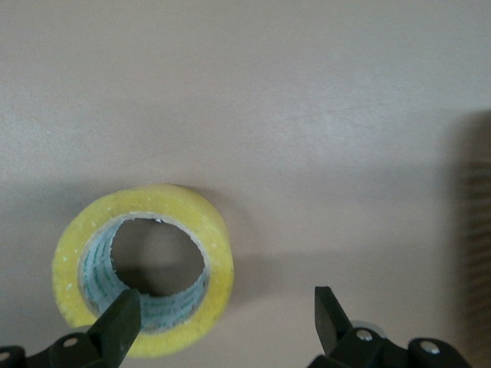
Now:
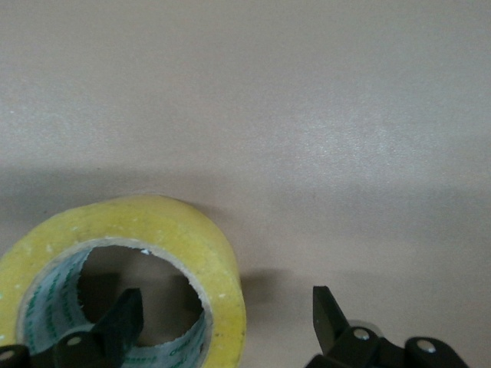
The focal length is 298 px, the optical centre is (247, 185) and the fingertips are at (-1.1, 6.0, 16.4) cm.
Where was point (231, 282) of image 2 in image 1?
[219, 235]
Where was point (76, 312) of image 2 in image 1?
[112, 274]
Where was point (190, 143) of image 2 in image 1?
[182, 142]
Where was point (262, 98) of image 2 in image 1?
[233, 102]
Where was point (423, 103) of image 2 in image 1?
[358, 92]
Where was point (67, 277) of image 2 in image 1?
[103, 248]
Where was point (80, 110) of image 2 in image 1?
[97, 125]
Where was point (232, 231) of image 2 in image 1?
[221, 205]
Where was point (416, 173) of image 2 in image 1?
[358, 147]
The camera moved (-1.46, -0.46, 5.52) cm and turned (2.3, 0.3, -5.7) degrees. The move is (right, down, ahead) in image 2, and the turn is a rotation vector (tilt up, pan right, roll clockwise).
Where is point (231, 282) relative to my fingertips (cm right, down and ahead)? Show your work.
Match in image 1: (219, 235)
Lens distortion: small
With the camera's turn undone = (219, 235) rotated by (-2.3, -0.3, 5.7) degrees = (212, 244)
Parallax in y = 244 - 282 = -38 px
Pixels from centre = 244 - 185 = 59 px
Depth = (focal length × move down - pixels from centre × move ahead) / parallax = (298 × (-0.46) - 59 × 5.52) / (-38) = (-137.08 - 325.68) / (-38) = -462.76 / (-38) = 12.2 cm
Right of the camera = (x - centre x) × depth / focal length = (231 - 247) × 12.2 / 298 = -0.7 cm
Down from the camera = (y - centre y) × depth / focal length = (282 - 185) × 12.2 / 298 = 4.0 cm
From the fingertips = (right, down, depth) - fingertips = (-0.7, 4.0, 12.2) - (-1.1, 6.0, 16.4) = (0.4, -2.0, -4.2) cm
Would closing now pinch that exact spot? no
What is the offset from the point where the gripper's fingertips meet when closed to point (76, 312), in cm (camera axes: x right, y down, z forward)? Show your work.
Match in image 1: (112, 274)
Lens distortion: small
With the camera's turn undone = (112, 274) rotated by (-2.3, -0.3, 5.7) degrees = (100, 273)
Parallax in y = 273 - 312 = -39 px
Pixels from centre = 273 - 185 = 88 px
Depth = (focal length × move down - pixels from centre × move ahead) / parallax = (298 × (-0.46) - 88 × 5.52) / (-39) = (-137.08 - 485.76) / (-39) = -622.84 / (-39) = 16.0 cm
Right of the camera = (x - centre x) × depth / focal length = (76 - 247) × 16.0 / 298 = -9.2 cm
Down from the camera = (y - centre y) × depth / focal length = (312 - 185) × 16.0 / 298 = 6.8 cm
From the fingertips = (right, down, depth) - fingertips = (-9.2, 6.8, 16.0) - (-1.1, 6.0, 16.4) = (-8.1, 0.8, -0.4) cm
Would closing now pinch that exact spot? no
